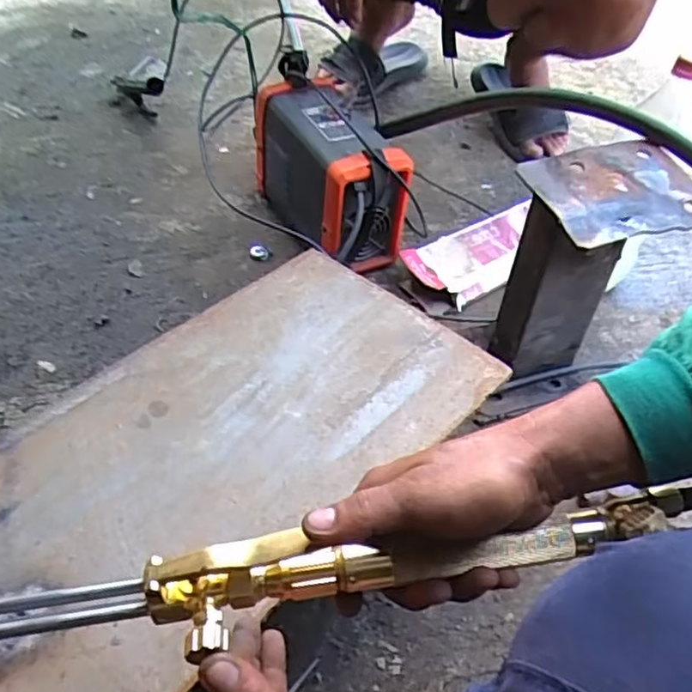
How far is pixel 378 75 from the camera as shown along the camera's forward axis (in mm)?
1375

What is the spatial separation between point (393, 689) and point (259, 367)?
29.5 cm

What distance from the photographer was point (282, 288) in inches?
26.38

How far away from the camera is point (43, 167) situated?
43.30 inches

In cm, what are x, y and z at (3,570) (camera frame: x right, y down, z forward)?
(-23.5, 15.4, 45.0)

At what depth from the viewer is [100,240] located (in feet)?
3.101

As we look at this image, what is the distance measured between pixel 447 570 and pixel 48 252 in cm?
79.5

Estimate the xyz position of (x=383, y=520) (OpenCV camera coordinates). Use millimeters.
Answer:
(18, 84, 306)

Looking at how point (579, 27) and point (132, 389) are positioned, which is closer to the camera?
point (132, 389)

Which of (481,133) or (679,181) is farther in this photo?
(481,133)

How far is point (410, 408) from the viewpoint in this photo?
1.807 feet

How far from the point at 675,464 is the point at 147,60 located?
4.705 ft

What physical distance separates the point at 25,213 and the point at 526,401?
783 millimetres

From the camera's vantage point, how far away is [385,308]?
0.648 m

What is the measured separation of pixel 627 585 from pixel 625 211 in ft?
1.587

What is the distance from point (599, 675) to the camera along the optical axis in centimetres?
19.3

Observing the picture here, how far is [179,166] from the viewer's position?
111.3cm

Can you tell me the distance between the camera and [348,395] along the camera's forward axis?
1.840ft

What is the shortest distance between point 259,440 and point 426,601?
0.226m

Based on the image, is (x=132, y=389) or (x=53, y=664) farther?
(x=132, y=389)

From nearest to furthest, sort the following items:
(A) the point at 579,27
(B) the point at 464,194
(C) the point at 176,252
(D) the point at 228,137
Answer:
(A) the point at 579,27 → (C) the point at 176,252 → (B) the point at 464,194 → (D) the point at 228,137

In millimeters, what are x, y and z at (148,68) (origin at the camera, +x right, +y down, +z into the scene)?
(-414, -585, 1407)

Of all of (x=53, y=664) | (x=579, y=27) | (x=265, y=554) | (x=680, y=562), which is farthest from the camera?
(x=579, y=27)
